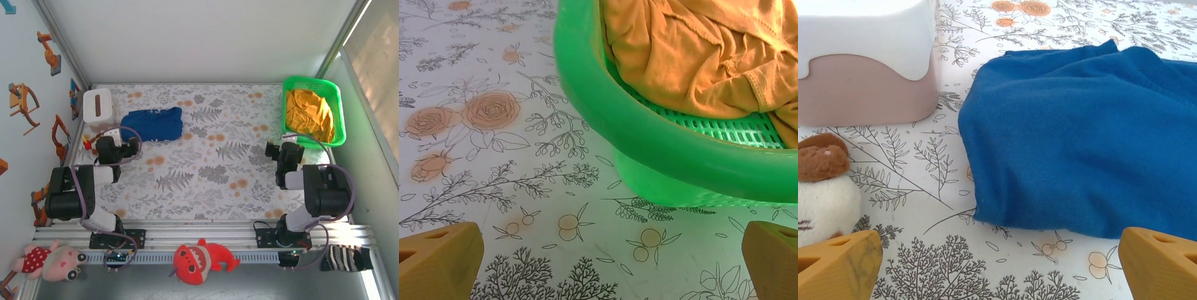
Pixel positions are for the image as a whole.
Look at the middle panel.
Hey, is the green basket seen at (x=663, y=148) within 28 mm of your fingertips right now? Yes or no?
No
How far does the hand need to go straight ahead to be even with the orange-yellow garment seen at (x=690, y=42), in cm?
15.0 cm more.
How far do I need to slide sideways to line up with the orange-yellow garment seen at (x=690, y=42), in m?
That's 0.062 m right.
